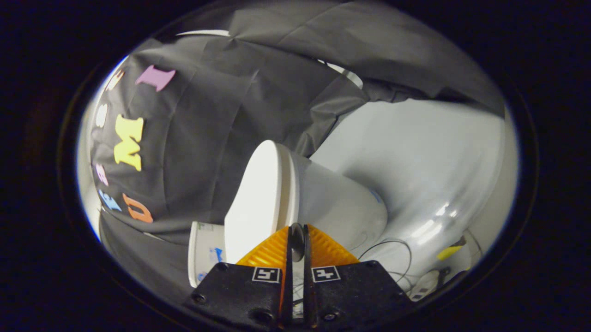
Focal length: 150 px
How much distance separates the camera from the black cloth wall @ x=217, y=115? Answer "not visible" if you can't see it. 0.758 m
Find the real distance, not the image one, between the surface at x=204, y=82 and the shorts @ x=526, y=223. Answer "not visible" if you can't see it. not visible
